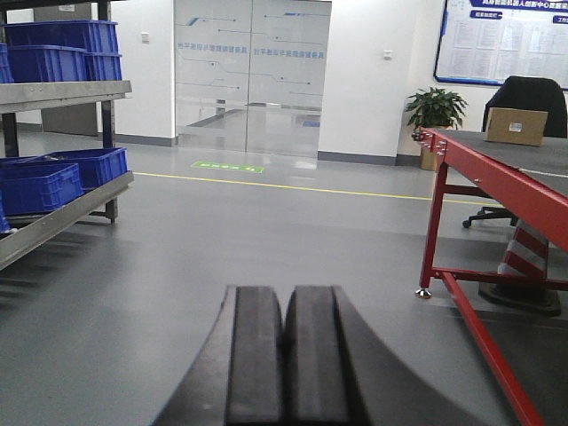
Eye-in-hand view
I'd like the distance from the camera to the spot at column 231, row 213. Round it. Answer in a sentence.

The distance from the camera to the spot at column 231, row 213 is 300 centimetres.

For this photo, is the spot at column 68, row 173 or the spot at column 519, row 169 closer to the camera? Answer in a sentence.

When the spot at column 68, row 173 and the spot at column 519, row 169 are compared by distance to the camera, the closer is the spot at column 519, row 169.

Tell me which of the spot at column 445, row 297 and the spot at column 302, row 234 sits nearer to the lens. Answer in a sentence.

Weighing the spot at column 445, row 297 against the spot at column 302, row 234 for camera distance, the nearer is the spot at column 445, row 297.

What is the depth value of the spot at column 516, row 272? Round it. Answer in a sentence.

The spot at column 516, row 272 has a depth from the camera of 210 centimetres.

